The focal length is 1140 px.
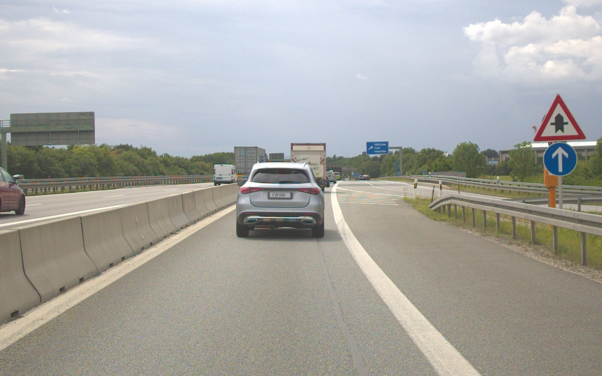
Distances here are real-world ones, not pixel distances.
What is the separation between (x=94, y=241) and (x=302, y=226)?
755 centimetres

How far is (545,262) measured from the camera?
59.6ft

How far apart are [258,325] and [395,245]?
36.6ft

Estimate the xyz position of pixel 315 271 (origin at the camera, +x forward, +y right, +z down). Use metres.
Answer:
(16.35, 0.22, 1.20)

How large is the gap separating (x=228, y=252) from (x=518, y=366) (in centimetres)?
1138

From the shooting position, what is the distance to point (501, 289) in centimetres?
1415

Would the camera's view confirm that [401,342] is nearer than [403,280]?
Yes

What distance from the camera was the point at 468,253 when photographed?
2000 centimetres

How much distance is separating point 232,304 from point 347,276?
3699mm

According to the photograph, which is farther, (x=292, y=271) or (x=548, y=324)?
(x=292, y=271)

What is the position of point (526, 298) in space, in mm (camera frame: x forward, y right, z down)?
(13176, 2608, 1275)

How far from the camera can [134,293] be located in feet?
44.2

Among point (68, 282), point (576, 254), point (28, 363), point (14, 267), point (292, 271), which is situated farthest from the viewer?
point (576, 254)

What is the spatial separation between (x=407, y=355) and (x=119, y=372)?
2346 mm

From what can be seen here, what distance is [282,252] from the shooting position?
65.1ft

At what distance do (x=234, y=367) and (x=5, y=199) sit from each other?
25877 millimetres

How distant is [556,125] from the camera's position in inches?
979

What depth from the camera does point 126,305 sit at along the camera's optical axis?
12.4 metres

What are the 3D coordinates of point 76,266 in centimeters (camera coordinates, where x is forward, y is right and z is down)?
(1443, -285, 99)

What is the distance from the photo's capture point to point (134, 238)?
19485 millimetres

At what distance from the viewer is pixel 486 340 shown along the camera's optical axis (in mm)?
10025

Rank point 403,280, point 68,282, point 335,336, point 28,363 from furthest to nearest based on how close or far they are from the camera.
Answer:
point 403,280 → point 68,282 → point 335,336 → point 28,363
